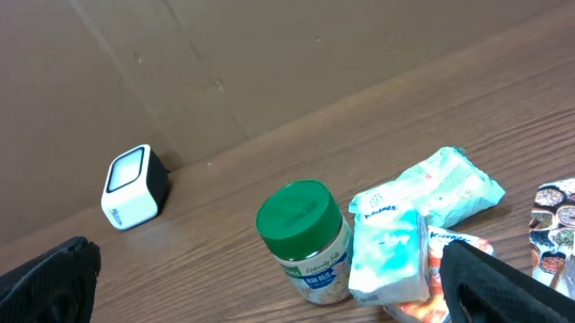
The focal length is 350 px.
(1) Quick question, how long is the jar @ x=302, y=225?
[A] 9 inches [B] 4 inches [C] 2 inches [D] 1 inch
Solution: [B] 4 inches
